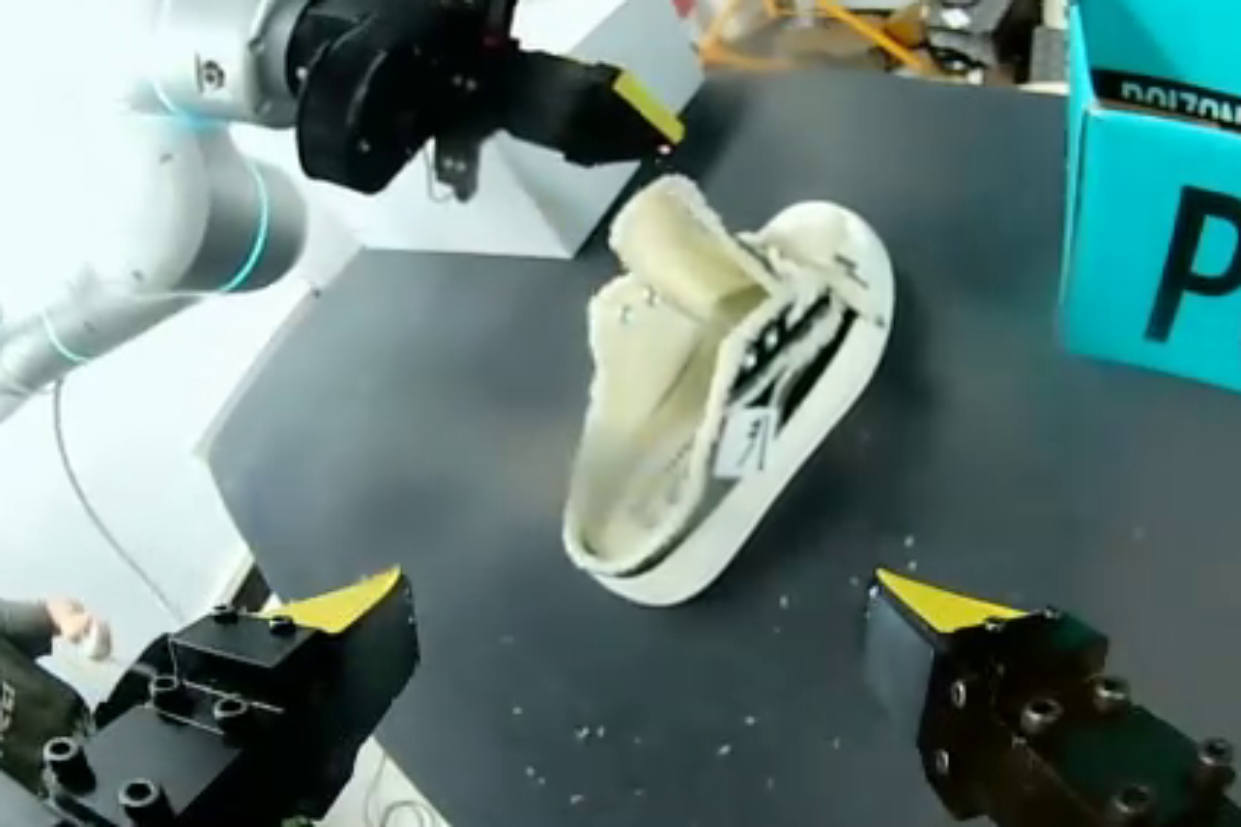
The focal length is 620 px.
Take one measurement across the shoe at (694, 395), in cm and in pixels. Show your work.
True size: about 13.0 cm
Endpoints: (592, 378), (838, 421)
Size in pixels = sqrt((838 - 592)^2 + (421 - 378)^2) = 250 px
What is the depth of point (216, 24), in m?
0.204
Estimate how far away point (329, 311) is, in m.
0.681
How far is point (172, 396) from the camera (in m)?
1.266
